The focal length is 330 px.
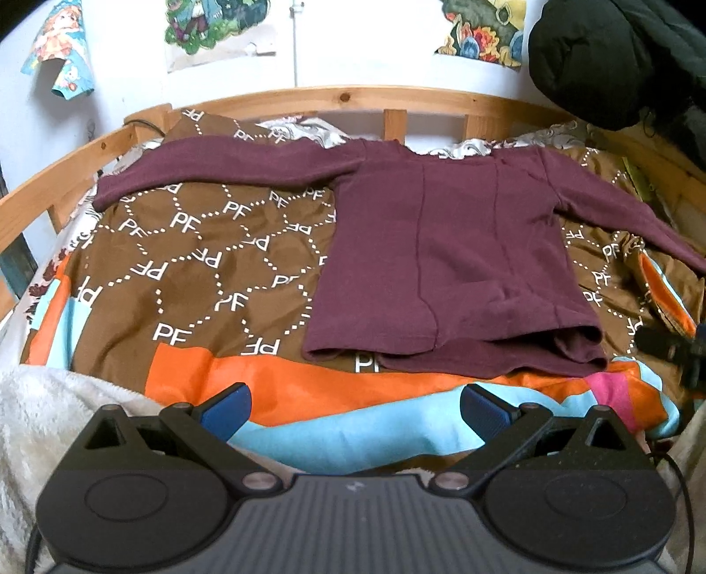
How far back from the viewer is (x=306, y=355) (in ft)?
0.969

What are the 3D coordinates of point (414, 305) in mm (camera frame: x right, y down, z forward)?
(60, 0, 331)

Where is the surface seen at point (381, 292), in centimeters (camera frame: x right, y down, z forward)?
(2.9, -1.5, 35.9)

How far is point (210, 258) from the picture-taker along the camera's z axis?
0.342m

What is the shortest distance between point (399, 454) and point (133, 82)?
0.878m

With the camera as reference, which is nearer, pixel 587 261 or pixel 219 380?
pixel 219 380

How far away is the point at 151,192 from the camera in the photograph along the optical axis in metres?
0.352

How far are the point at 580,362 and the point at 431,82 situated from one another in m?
0.677

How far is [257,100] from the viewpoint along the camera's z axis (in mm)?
554

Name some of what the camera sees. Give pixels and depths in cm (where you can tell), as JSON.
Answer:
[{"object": "patterned bedspread", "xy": [199, 274], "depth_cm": 32.2}, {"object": "white fleecy blanket", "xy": [44, 420]}, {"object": "wooden bed rail", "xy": [309, 100], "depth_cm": 57.2}, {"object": "black padded jacket", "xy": [618, 58]}]

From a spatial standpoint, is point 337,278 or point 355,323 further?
point 337,278

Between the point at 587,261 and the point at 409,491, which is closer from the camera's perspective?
the point at 409,491

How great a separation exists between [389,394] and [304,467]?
10.2 centimetres

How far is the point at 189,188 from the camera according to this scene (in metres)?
0.378

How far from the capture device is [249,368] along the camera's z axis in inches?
11.01

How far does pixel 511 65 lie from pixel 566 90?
0.975 feet

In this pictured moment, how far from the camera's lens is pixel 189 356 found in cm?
26.6

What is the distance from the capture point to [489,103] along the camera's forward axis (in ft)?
1.972
